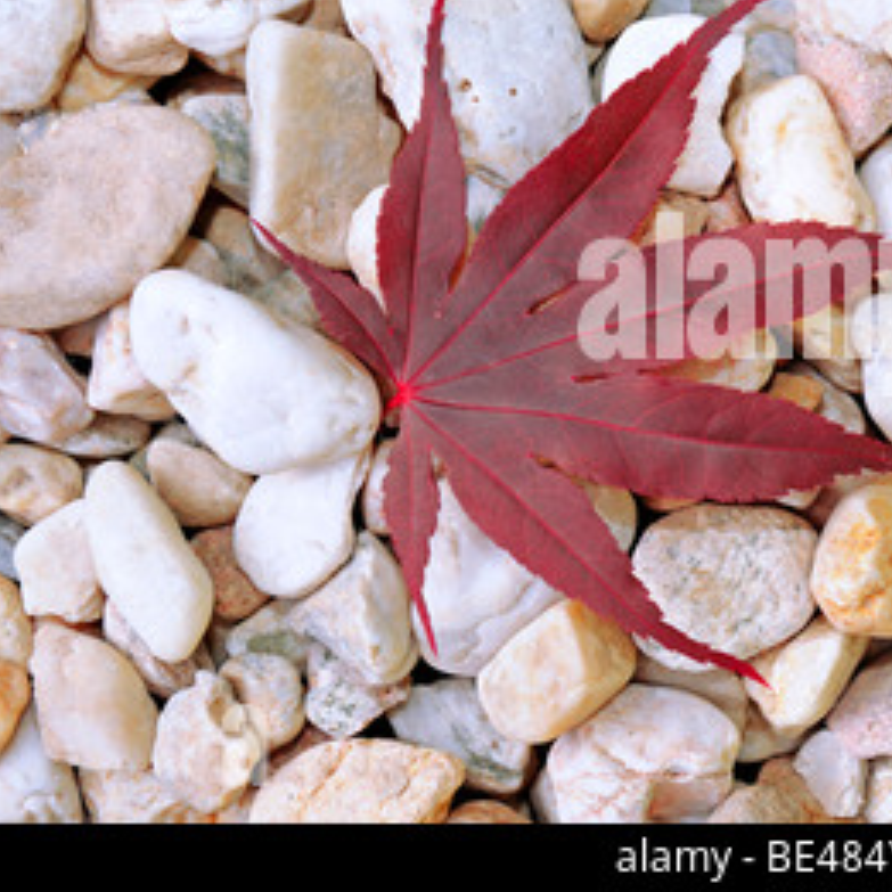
From the viewpoint of this shot, is the japanese maple leaf seen at (548,367) under 0.2 m away?

No

distance from camera to the flat stone seen at (480,35)? A rough figure will do. Tell me briefly.

It's roughly 0.28 m from the lens.

Where along the depth axis is the spot at (237,244), counting from the camera? A rough figure will do. Tell me briefly.

Approximately 0.28 m.

Estimate the distance between the camera and the spot at (534,490). A rough figure will do. Tell me briefly.

Somewhere near 0.26 m.

Q: distance between the japanese maple leaf seen at (548,367) and the flat stone seen at (480,35)? A rough figure will do. Tell me briefly.

It's about 0.04 m.

i need the depth for the spot at (613,25)
A rough figure will do. Tell me briefly.

Roughly 0.28 m.

what is distance of the spot at (487,456) to the camera
A rough figure will do. Tell me briefly.

The depth is 0.26 m.

